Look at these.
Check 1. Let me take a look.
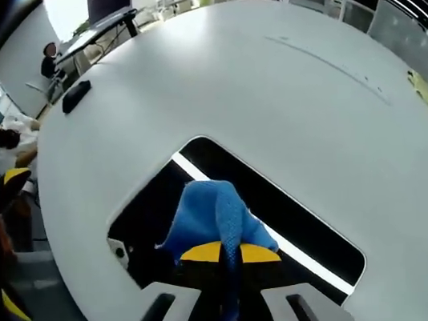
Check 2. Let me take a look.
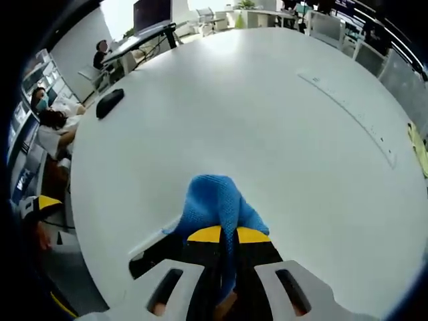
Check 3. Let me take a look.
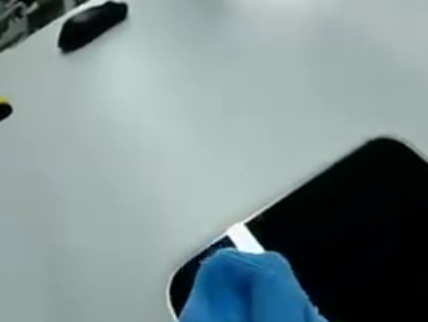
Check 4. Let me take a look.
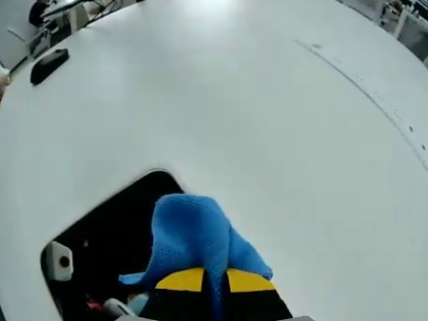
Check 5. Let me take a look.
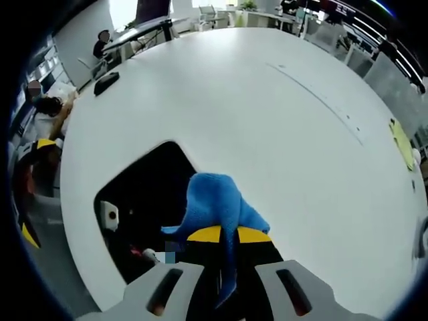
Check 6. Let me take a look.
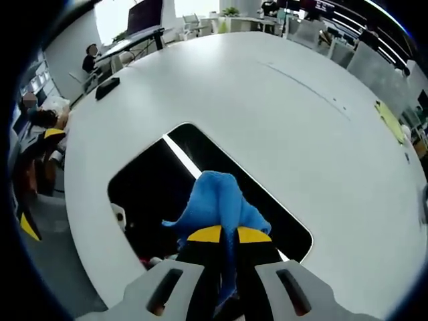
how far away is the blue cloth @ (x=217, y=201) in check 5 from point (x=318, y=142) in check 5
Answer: The Euclidean distance from point (x=318, y=142) in check 5 to the blue cloth @ (x=217, y=201) in check 5 measures 17.0 cm.
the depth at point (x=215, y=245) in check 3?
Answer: The distance from the camera to point (x=215, y=245) in check 3 is 16.1 cm.
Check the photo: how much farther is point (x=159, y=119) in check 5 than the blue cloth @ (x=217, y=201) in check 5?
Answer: The range offset of point (x=159, y=119) in check 5 beyond the blue cloth @ (x=217, y=201) in check 5 is 7.8 cm.
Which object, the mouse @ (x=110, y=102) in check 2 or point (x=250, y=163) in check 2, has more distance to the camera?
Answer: Ranking the mouse @ (x=110, y=102) in check 2 and point (x=250, y=163) in check 2 by depth, the farther comes out as the mouse @ (x=110, y=102) in check 2.
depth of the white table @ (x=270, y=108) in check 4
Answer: Measured from the camera, the white table @ (x=270, y=108) in check 4 is 19.6 cm away.
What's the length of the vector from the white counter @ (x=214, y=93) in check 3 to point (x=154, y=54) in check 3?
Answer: A string stretched from the white counter @ (x=214, y=93) in check 3 to point (x=154, y=54) in check 3 would measure 10.5 cm.
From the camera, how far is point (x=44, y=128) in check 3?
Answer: Looking through the camera, point (x=44, y=128) in check 3 is about 27.9 cm away.
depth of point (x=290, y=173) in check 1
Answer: The depth of point (x=290, y=173) in check 1 is 15.1 cm.
